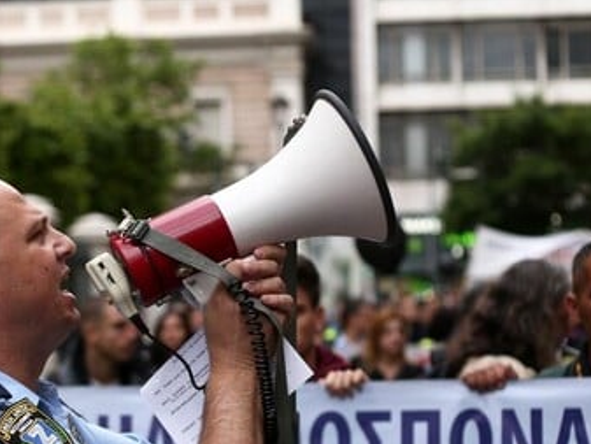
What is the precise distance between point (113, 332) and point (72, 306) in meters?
4.93

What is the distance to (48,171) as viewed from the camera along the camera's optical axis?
80.1 ft

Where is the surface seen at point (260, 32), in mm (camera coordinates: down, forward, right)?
(-5419, 43609, -1006)

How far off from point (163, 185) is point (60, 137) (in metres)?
7.98

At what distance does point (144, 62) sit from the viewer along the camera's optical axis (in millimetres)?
39832

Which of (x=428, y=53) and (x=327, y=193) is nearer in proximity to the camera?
(x=327, y=193)

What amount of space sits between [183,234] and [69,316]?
0.29 meters

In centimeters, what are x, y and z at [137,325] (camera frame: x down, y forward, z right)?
(17, 253, -26)

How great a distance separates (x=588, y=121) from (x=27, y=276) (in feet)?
112

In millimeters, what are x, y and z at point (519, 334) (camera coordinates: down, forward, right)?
(425, 5792, 848)

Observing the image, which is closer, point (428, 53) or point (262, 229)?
point (262, 229)

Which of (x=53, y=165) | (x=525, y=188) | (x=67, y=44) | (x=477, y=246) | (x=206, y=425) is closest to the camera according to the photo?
(x=206, y=425)

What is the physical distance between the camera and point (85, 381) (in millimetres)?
8421

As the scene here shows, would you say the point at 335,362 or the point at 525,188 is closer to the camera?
the point at 335,362

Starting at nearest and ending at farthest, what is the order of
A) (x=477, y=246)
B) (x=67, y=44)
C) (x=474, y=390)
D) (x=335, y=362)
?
(x=474, y=390)
(x=335, y=362)
(x=477, y=246)
(x=67, y=44)

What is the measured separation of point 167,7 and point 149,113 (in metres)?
10.6

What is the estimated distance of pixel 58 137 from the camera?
80.9 ft

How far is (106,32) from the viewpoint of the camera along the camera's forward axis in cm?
4276

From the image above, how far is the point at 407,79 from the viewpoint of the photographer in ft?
154

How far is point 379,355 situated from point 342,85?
40625 mm

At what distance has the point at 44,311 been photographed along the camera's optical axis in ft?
8.38

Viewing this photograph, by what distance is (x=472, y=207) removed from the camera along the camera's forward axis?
36.9 meters

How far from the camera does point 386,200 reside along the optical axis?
2516mm
